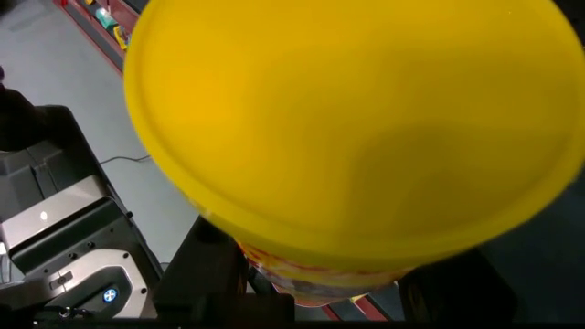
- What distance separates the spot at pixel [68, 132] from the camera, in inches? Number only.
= 20.2
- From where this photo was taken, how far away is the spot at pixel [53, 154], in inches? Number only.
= 19.2
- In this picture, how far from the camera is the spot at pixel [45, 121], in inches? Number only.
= 20.2
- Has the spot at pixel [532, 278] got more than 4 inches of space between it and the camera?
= yes
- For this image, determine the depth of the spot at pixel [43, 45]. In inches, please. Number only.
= 76.4
